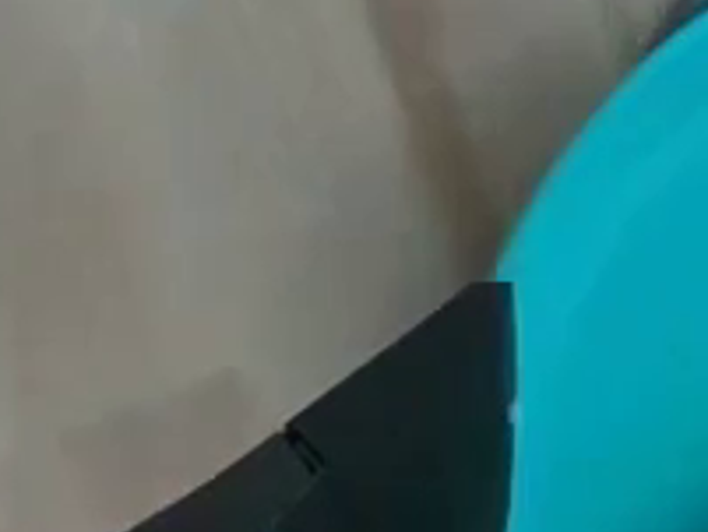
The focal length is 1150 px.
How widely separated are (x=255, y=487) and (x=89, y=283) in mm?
142

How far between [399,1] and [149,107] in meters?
0.05

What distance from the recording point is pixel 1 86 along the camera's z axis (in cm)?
20.2

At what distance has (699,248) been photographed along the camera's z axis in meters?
0.22

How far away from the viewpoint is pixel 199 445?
0.21 meters

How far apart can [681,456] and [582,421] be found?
0.02m

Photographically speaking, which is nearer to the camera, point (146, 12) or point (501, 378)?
point (501, 378)

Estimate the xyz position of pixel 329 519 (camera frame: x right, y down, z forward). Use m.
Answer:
(-0.001, 0.014, 0.067)

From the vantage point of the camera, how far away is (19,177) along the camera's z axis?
0.20 meters

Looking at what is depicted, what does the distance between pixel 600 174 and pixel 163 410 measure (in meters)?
0.09

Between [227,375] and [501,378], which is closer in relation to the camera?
[501,378]

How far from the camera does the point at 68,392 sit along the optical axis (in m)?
0.21

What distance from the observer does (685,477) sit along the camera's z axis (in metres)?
0.22

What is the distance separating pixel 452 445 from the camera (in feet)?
0.26

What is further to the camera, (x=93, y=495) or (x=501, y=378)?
(x=93, y=495)

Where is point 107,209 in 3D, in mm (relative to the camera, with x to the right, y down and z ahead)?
(-40, -10, 207)

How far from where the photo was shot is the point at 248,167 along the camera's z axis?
0.683 feet
